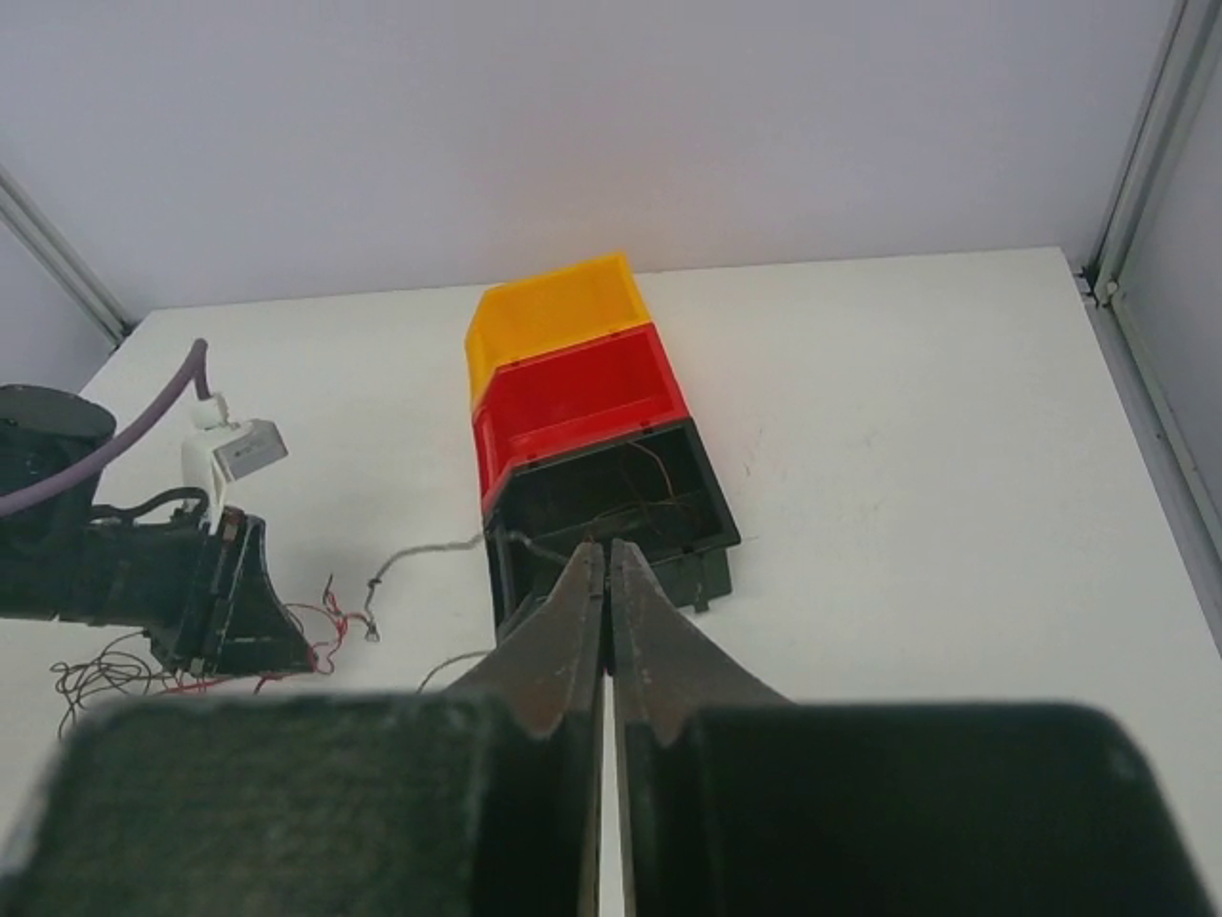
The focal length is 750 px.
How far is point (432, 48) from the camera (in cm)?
67.7
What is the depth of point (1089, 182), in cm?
67.4
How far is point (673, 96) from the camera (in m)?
0.676
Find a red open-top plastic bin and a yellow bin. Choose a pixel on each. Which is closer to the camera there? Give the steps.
Red open-top plastic bin: pixel (558, 402), depth ≈ 67.0 cm
Yellow bin: pixel (531, 316), depth ≈ 74.7 cm
Compare the depths: 67.0 < 74.7
Answer: red open-top plastic bin
